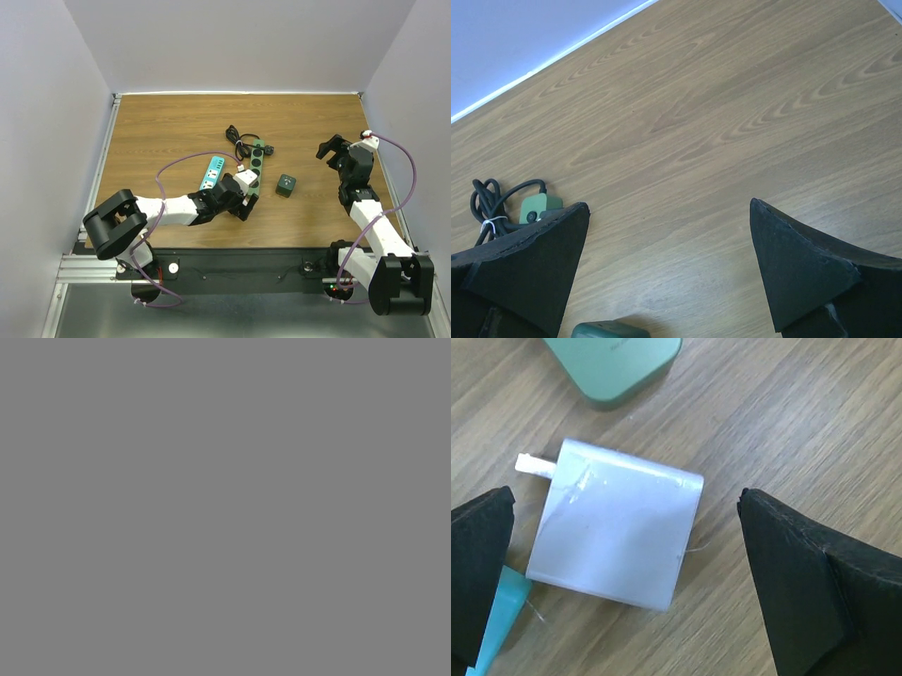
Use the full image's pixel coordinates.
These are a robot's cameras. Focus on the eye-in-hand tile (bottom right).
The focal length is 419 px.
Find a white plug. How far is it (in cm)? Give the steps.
Position in the image: (616, 535)
Edges: (580, 590), (615, 451)
Size in pixels = √((615 − 580)² + (590 − 451)²) = 143 px
Real size ≈ 5.3 cm
Distance from the camera = focal length × real size / size in pixels = 419 × 5.3 / 143 = 15.5 cm
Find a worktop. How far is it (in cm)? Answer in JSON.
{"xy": [853, 370], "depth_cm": 19.0}
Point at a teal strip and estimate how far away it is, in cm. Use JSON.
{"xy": [501, 621], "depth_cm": 15.0}
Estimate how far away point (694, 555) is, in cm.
18.3
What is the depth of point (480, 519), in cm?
12.2
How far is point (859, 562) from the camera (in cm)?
8.0
